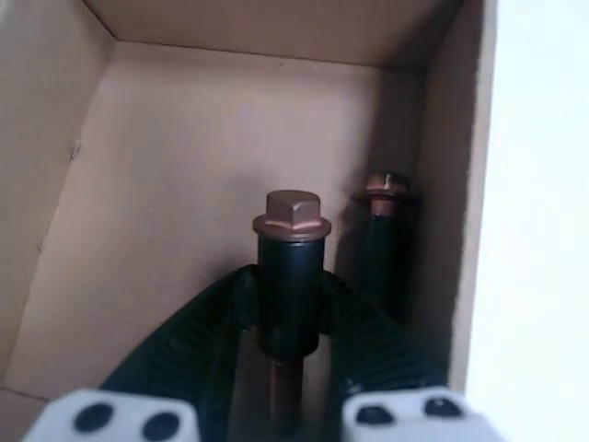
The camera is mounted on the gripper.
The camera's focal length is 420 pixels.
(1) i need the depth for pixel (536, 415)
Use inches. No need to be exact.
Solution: Around 5 in.
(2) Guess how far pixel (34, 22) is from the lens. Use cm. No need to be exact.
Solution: Maybe 15 cm.
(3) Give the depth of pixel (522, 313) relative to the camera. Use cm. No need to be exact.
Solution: Close to 14 cm.
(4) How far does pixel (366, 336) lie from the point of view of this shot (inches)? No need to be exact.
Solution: Maybe 4 in.
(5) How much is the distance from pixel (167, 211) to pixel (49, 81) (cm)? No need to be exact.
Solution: approx 6 cm
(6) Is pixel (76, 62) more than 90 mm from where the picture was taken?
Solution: Yes
